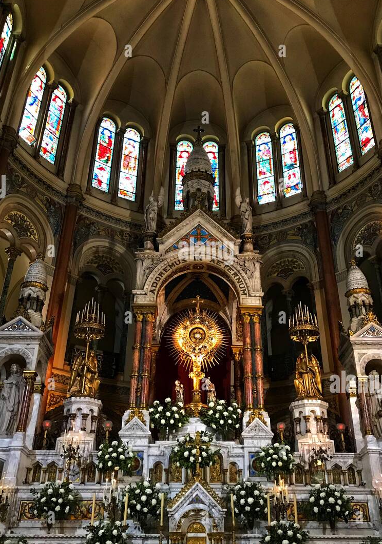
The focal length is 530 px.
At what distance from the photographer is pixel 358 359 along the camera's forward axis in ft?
48.2

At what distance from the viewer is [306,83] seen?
23.8m

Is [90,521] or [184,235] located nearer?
[90,521]

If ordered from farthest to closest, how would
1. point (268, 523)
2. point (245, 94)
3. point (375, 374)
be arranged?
point (245, 94) > point (375, 374) > point (268, 523)

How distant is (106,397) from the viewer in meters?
19.3

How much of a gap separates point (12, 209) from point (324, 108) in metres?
14.1

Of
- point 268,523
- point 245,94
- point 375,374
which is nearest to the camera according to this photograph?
point 268,523

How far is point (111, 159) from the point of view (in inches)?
960

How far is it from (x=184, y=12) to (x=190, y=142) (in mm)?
5843

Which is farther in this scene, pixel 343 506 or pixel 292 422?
pixel 292 422

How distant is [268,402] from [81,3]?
16986 mm

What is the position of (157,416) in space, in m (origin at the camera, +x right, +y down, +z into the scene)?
(-0.86, 3.78, 13.83)

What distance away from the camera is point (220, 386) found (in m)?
18.2

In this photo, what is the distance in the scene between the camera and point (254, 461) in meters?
12.7

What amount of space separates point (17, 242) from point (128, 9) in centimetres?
1090

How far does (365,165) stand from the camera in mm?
20387

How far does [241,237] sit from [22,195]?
27.0 ft

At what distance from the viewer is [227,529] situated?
11.5 m

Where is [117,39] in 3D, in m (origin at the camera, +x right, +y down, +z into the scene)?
(-3.15, -9.96, 22.87)

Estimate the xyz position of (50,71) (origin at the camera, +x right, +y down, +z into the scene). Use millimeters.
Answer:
(-5946, -8478, 22625)

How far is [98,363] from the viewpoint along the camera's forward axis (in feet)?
65.3

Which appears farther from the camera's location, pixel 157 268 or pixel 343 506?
pixel 157 268

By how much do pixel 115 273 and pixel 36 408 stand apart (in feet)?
29.7
